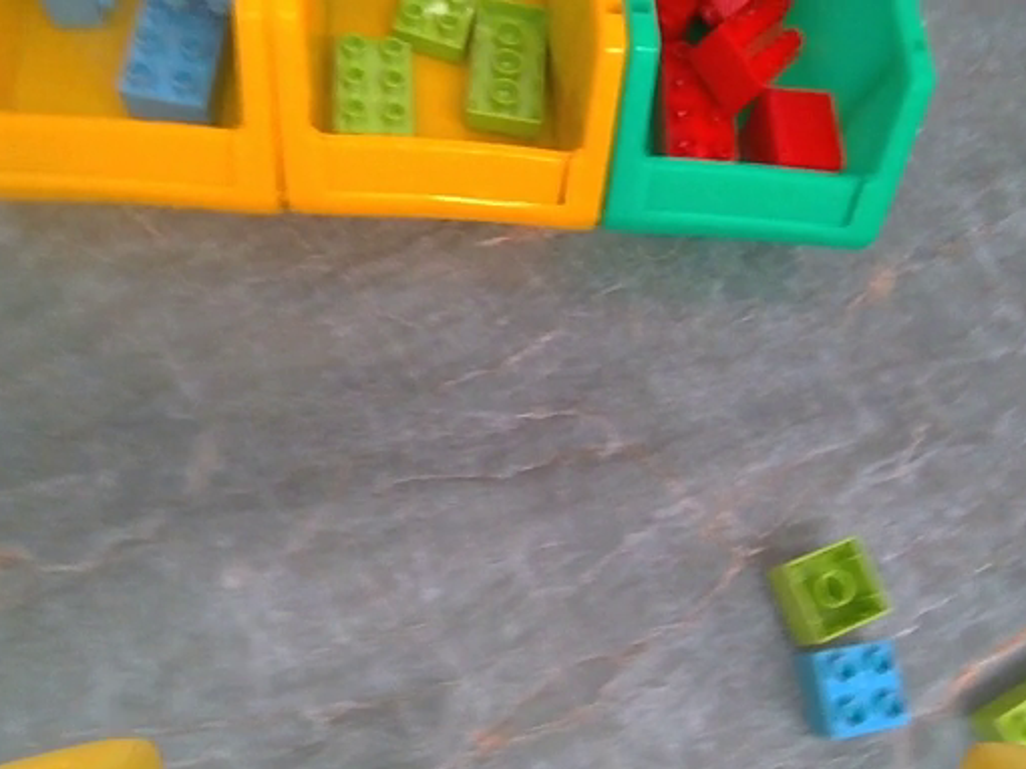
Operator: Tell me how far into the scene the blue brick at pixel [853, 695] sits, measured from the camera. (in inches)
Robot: Looks like 11 in.
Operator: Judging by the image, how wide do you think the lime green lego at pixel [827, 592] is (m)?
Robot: I'd put it at 0.04 m.
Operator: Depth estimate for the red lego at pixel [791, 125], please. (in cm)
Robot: Its depth is about 34 cm.
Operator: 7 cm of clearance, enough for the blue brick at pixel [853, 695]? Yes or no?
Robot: Yes.
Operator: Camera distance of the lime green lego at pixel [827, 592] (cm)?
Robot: Depth: 30 cm.
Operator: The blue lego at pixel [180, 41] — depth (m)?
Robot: 0.31 m or so.
